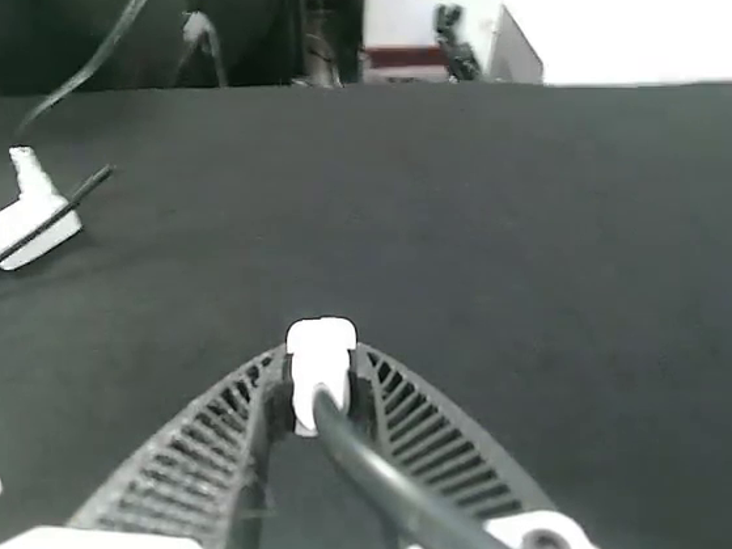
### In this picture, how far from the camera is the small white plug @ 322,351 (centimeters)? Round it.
13 cm.

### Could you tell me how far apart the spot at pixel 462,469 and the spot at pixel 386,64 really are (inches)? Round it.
66 in.

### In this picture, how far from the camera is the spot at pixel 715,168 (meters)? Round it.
0.38 m.

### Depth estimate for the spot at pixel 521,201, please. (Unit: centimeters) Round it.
36 cm.

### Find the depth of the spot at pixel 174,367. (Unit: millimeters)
292 mm.

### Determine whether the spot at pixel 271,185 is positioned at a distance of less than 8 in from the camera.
Nope.

